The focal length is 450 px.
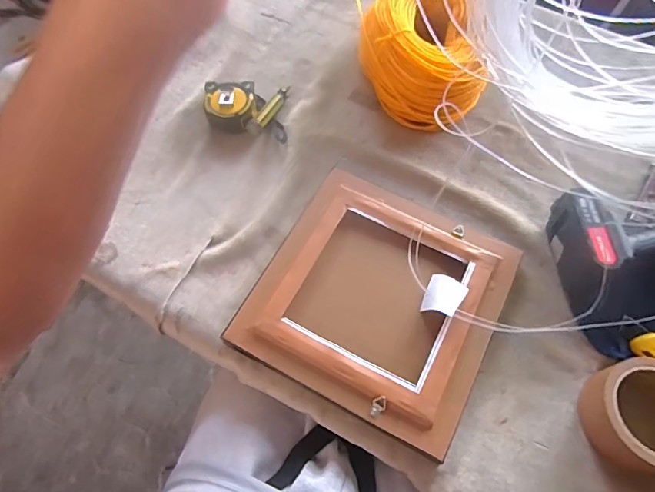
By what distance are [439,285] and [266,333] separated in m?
0.194

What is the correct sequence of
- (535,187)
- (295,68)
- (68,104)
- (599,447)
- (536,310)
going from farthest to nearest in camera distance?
1. (295,68)
2. (535,187)
3. (536,310)
4. (599,447)
5. (68,104)

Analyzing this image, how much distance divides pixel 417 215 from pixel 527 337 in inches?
7.25

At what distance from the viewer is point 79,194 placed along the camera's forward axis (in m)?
0.196

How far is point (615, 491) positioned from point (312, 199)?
1.391 feet

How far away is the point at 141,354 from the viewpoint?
3.955 feet

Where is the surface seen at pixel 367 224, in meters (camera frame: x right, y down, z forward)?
(0.047, -0.026, 0.525)

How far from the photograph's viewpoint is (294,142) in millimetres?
587

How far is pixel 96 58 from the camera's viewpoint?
0.145 m

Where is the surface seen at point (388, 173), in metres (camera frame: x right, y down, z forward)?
(0.079, -0.093, 0.577)

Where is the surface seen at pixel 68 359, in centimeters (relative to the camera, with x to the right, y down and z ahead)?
(-71.2, 31.2, 123.5)

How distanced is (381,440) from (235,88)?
18.03 inches

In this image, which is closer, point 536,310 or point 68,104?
point 68,104

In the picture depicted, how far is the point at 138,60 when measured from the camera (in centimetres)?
15.3

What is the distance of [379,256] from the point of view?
515 millimetres

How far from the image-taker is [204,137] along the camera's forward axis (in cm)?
59.9

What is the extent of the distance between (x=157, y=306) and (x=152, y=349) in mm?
775

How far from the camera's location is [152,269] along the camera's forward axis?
0.518 m

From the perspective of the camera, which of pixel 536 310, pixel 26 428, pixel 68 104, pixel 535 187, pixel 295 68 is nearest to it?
pixel 68 104

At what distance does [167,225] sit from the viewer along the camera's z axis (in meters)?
0.547

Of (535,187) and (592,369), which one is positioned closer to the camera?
(592,369)

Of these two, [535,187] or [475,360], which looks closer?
[475,360]

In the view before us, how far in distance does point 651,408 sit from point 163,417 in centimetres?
106.3
